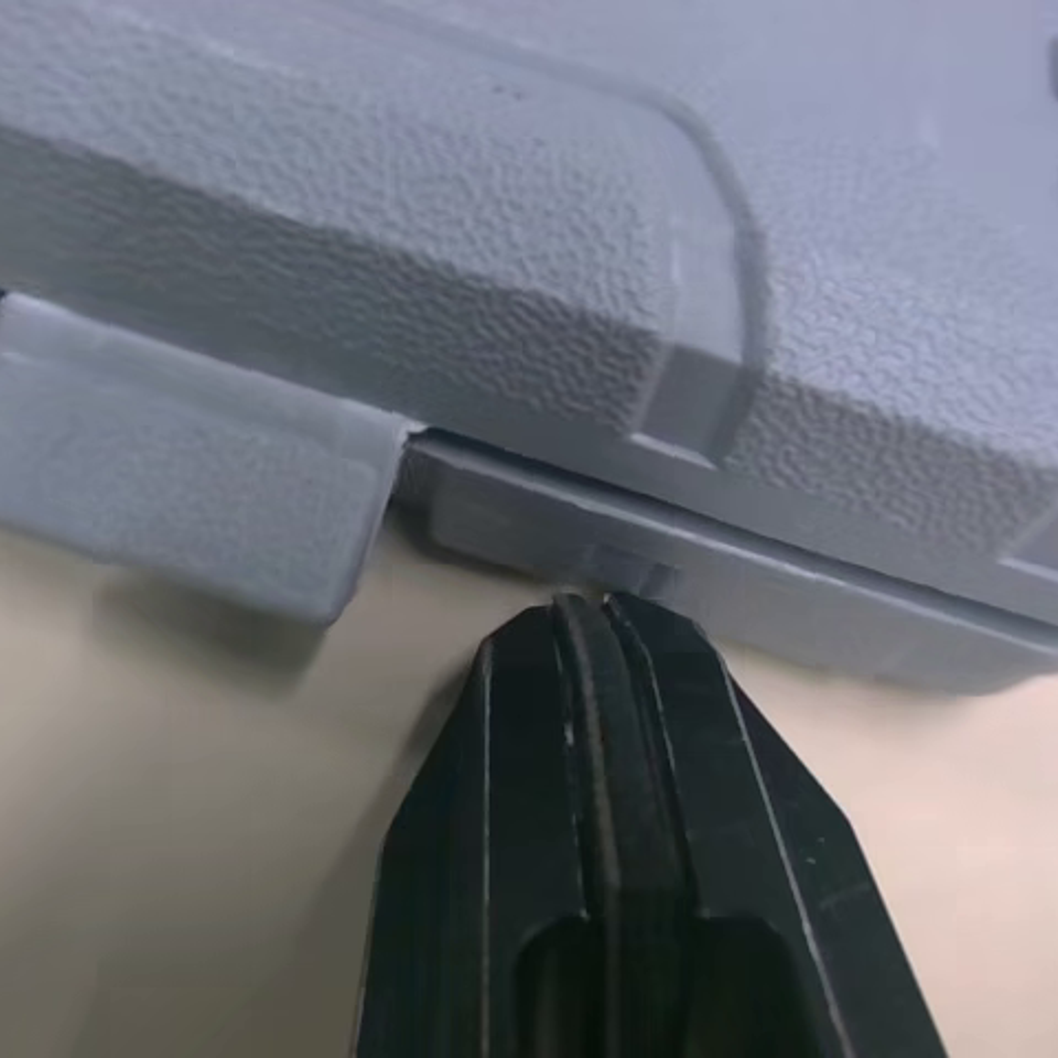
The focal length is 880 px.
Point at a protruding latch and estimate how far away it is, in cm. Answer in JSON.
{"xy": [170, 463], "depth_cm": 7.4}
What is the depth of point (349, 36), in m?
0.069
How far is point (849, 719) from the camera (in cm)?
10.5
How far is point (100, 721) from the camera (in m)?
0.087
